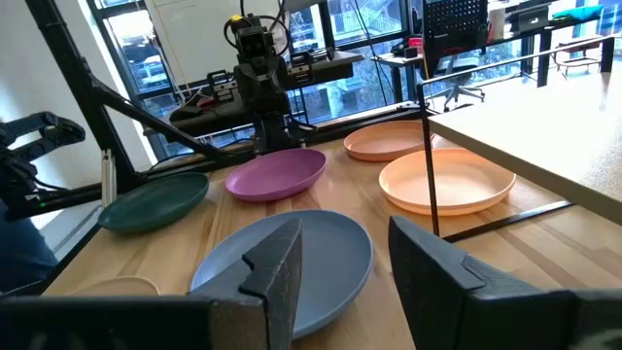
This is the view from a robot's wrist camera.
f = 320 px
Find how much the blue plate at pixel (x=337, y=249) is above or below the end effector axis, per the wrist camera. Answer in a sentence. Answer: The TCP, moving up or down in the tool frame to center on the blue plate at pixel (x=337, y=249), needs to go 16 centimetres down.
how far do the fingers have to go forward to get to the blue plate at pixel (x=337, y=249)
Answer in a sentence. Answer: The gripper's remaining advance to be level with the blue plate at pixel (x=337, y=249) is 22 centimetres.
